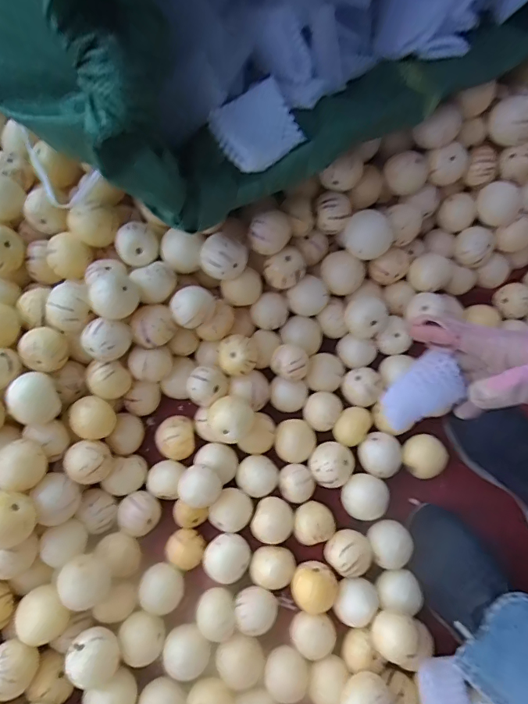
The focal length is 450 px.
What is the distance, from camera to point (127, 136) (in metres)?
0.340

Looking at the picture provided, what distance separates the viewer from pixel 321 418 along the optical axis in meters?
0.535

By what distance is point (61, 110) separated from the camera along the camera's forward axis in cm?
40.3

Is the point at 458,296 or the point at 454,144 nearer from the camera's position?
the point at 454,144

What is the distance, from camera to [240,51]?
40.6 cm

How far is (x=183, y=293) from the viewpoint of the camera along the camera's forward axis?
48.6 cm

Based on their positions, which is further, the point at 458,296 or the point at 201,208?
the point at 458,296

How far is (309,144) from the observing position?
1.374ft

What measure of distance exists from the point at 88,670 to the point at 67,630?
5.2 centimetres

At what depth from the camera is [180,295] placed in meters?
0.486

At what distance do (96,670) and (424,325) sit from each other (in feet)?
1.478

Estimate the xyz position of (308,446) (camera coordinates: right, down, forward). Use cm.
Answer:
(5.3, 11.4, 53.5)

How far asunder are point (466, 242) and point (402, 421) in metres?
0.293

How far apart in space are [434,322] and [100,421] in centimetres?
35.9

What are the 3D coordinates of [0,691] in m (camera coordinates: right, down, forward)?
(-0.249, 0.322, 0.421)

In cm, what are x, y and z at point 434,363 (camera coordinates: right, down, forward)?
(14.5, 1.0, 37.8)

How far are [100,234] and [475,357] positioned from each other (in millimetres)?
403

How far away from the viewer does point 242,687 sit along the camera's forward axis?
0.460 metres

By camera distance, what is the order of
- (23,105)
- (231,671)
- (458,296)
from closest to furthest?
(23,105)
(231,671)
(458,296)

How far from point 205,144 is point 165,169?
0.066m

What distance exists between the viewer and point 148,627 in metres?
0.473

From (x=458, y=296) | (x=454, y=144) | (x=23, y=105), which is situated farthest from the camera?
(x=458, y=296)
